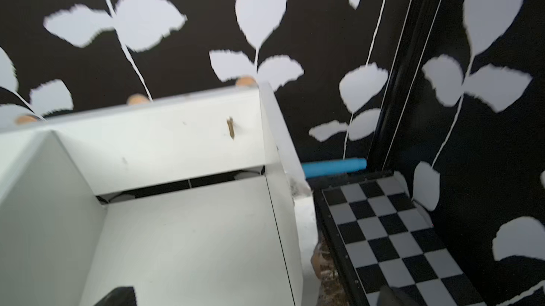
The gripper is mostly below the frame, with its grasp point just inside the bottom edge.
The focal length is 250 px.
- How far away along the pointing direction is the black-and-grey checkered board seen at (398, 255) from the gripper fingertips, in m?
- ~0.246 meters
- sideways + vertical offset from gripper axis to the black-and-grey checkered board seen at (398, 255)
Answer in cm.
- 23.9 centimeters to the right and 24.2 centimeters down
